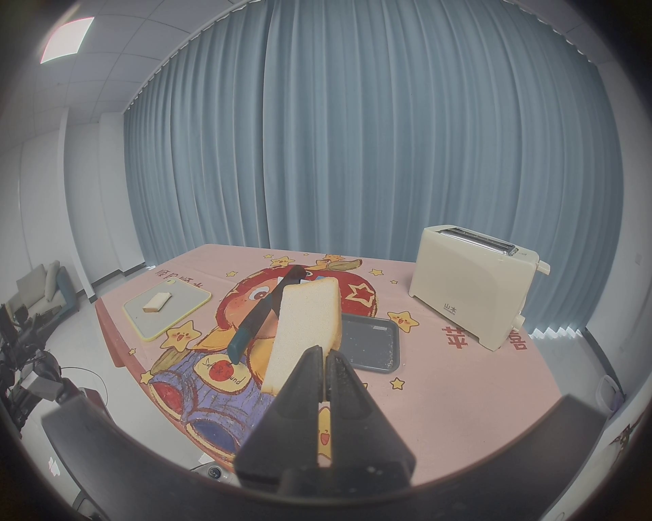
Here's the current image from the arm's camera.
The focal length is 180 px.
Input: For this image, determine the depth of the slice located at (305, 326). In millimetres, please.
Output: 101 millimetres.
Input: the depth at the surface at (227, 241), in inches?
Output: 56.8 inches.
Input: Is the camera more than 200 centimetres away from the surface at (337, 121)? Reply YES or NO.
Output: NO.
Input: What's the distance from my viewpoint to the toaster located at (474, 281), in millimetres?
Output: 232 millimetres.
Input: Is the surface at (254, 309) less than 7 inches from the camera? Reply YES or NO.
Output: NO.
